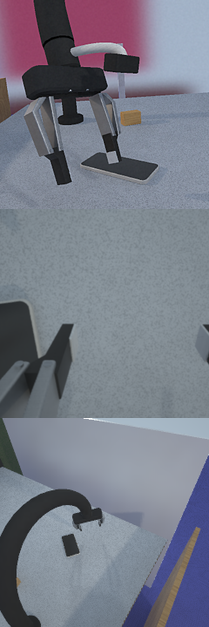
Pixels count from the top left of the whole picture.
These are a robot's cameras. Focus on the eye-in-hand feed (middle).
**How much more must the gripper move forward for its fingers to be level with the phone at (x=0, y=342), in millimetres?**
28 millimetres.

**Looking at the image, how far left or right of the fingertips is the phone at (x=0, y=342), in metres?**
My estimate is 0.128 metres to the left.

